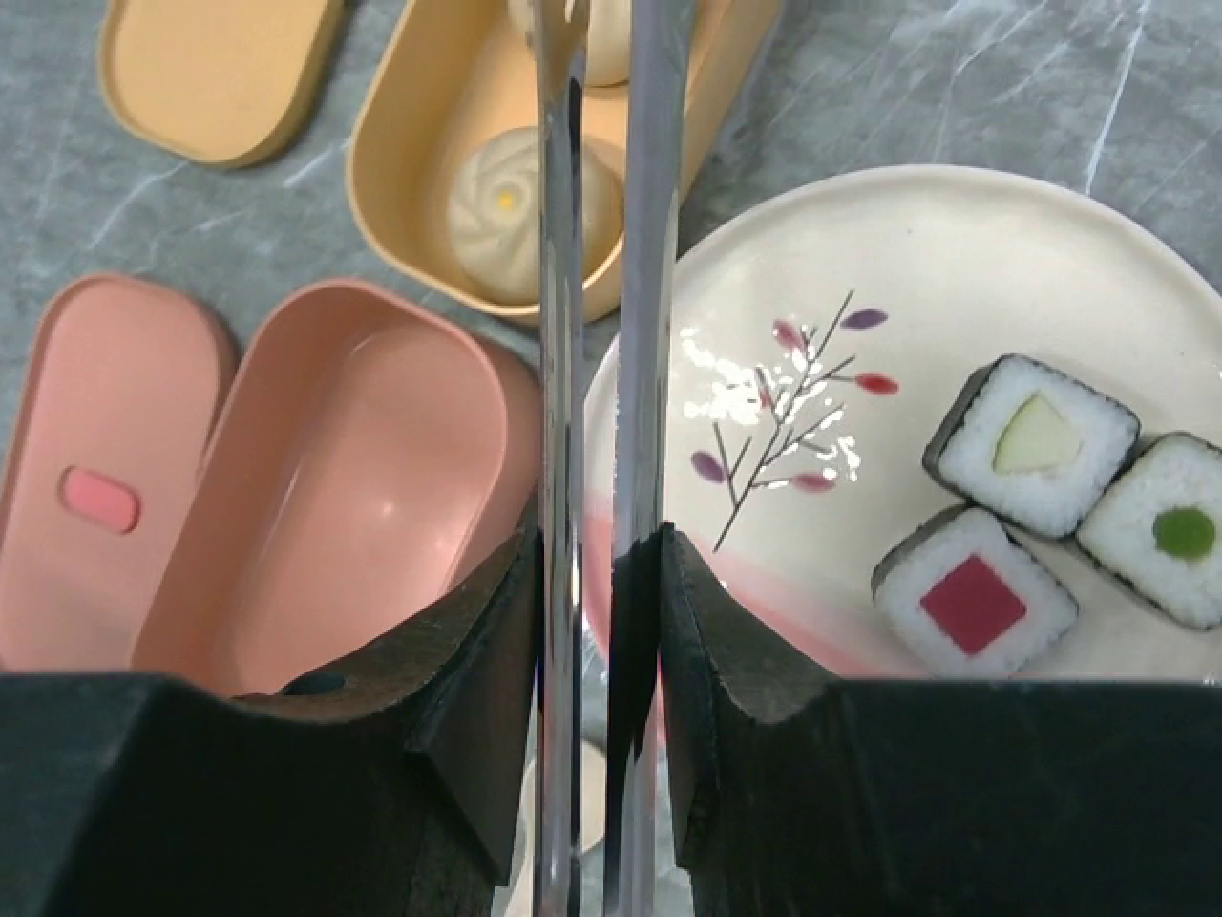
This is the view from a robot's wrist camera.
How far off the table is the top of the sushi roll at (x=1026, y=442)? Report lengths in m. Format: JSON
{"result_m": 0.026}

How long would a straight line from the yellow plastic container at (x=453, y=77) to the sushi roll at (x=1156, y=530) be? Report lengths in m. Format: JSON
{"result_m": 0.260}

